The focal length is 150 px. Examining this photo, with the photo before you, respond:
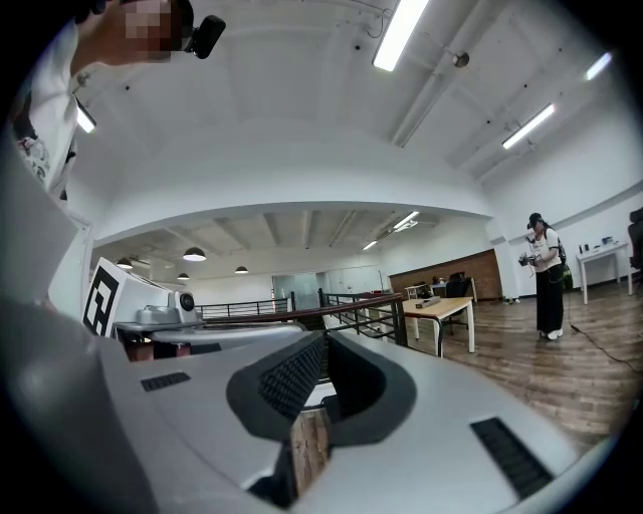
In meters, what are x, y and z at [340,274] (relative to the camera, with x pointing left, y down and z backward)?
(-0.795, 0.759, -7.204)

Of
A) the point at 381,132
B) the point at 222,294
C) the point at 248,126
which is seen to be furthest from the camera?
the point at 222,294

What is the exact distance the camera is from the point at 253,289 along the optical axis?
6.789 meters

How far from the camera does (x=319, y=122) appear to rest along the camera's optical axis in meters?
1.953

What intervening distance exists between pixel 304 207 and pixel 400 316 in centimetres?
168.6

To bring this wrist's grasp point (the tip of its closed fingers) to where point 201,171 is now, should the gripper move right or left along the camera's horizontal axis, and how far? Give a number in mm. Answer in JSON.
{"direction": "left", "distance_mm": 1570}

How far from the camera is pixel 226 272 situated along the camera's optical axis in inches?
256.34

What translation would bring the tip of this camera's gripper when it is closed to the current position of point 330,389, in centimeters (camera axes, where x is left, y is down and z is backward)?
(-7.4, 127.0, -115.8)

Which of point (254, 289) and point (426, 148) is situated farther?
point (254, 289)

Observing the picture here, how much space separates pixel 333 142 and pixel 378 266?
6553mm

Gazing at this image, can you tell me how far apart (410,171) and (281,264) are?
629.0 cm

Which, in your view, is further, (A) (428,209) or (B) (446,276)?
(B) (446,276)

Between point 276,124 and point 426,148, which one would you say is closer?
point 276,124

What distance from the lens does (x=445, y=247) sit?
4.247 m

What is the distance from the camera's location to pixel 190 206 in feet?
4.551

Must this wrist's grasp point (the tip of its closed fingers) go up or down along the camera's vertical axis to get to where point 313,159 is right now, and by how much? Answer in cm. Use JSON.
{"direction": "up", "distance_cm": 135.1}

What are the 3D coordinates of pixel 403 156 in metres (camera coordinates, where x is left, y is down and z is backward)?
(-1.363, -1.755, -2.133)

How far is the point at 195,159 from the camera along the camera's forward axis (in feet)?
4.956

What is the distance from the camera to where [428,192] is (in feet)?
6.679

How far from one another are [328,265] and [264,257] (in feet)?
10.038

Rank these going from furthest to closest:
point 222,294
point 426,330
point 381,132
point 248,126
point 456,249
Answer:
1. point 222,294
2. point 456,249
3. point 426,330
4. point 381,132
5. point 248,126

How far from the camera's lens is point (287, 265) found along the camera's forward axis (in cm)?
713.2

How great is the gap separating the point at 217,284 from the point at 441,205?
8571mm

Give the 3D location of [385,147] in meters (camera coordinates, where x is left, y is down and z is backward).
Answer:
(-1.027, -1.860, -2.095)

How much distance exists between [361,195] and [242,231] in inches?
195.41

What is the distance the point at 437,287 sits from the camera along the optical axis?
14.643 feet

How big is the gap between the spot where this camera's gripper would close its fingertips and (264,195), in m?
1.750
